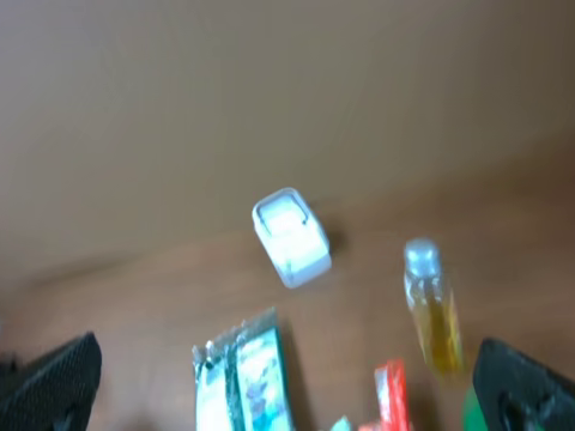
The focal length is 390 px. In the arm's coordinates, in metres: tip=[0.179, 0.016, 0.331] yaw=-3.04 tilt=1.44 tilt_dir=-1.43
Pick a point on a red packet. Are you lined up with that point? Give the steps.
Red packet: at (391, 372)
Spot straight below the gripper: below the picture
Gap right in the picture ~ 0.008 m
Gap up in the picture ~ 0.195 m
Picture right, in the arm's axes = (cos(yaw), sin(yaw)) = (cos(-3.04), sin(-3.04)) = (-0.995, -0.101)
Picture up, in the arm's axes = (-sin(yaw), cos(yaw)) = (0.101, -0.995)
Move = gap right * picture right + gap up * picture up = 0.008 * (-0.995, -0.101) + 0.195 * (0.101, -0.995) = (0.012, -0.195) m
New position = tip + move = (0.179, 0.016) + (0.012, -0.195) = (0.191, -0.179) m
Distance to move = sqrt(0.012**2 + (-0.195)**2) = 0.195 m
Lined up (within 0.02 m)? 0.195 >= 0.02, so no
